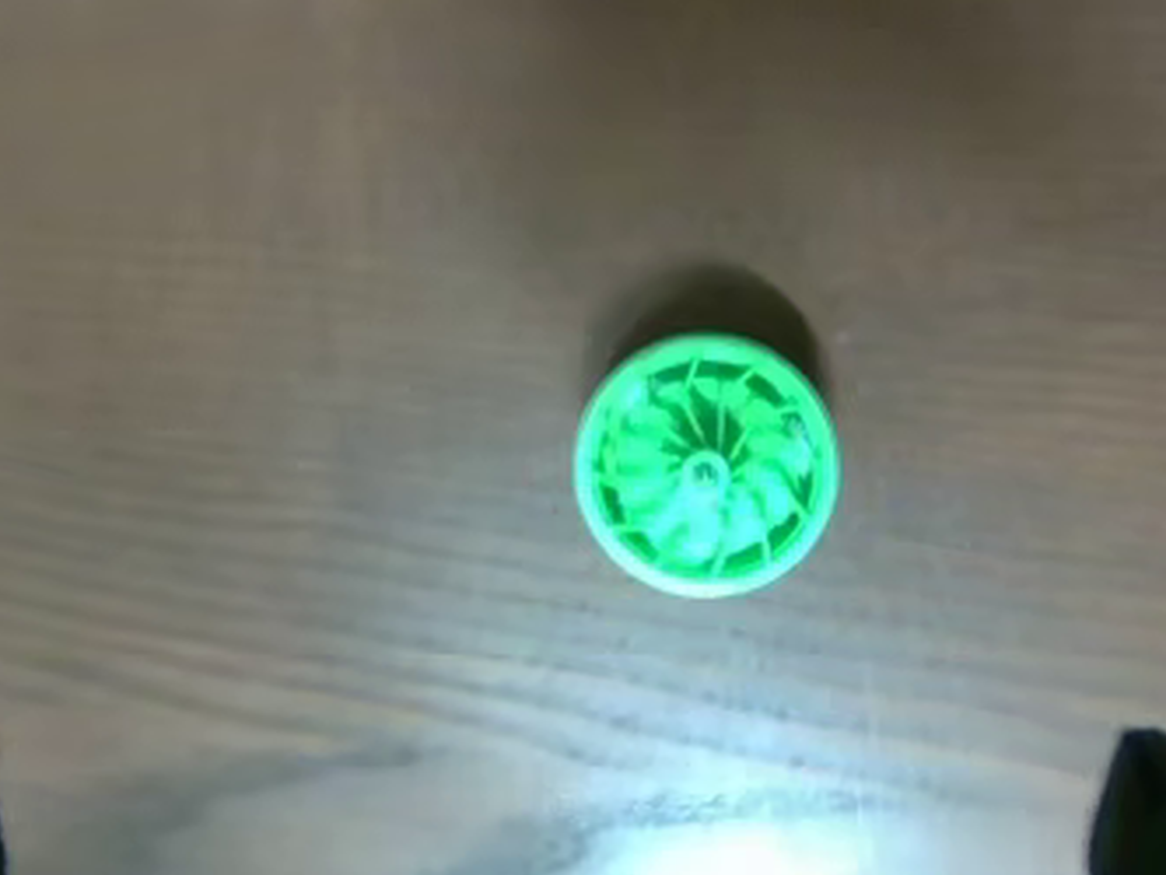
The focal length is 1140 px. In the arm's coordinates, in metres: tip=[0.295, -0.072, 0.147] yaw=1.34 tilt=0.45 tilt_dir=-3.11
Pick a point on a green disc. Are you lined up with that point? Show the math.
Green disc: at (705, 439)
Going straight down, the gripper lands at: (607, 544)
Offset right in the image ≈ 0.019 m
Offset up in the image ≈ 0.022 m
Image right, in the arm's axes = (cos(yaw), sin(yaw)) = (cos(1.34), sin(1.34)) = (0.229, 0.973)
Image up, in the arm's axes = (-sin(yaw), cos(yaw)) = (-0.973, 0.229)
Move = offset right * image right + offset up * image up = 0.019 * (0.229, 0.973) + 0.022 * (-0.973, 0.229) = (-0.017, 0.024) m
New position = tip + move = (0.295, -0.072) + (-0.017, 0.024) = (0.278, -0.048) m
Length of the move = sqrt((-0.017)^2 + 0.024^2) = 0.029 m
Lined up (within 0.02 m)? 0.029 >= 0.02, so no
